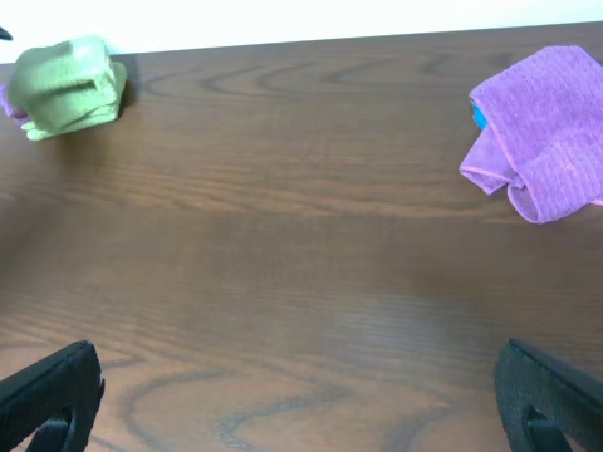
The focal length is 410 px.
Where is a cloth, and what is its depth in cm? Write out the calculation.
Pixel: (581, 146)
Endpoints: (571, 47), (581, 207)
Span in the image = sqrt((581 - 571)**2 + (207 - 47)**2) = 160 px
Physical span ~ 15.9 cm
Distance = focal length * physical span / span in the image = 410 * 15.9 / 160 = 40.7 cm
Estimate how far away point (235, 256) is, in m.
0.43
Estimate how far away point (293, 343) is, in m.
0.37
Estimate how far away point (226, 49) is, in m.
0.69
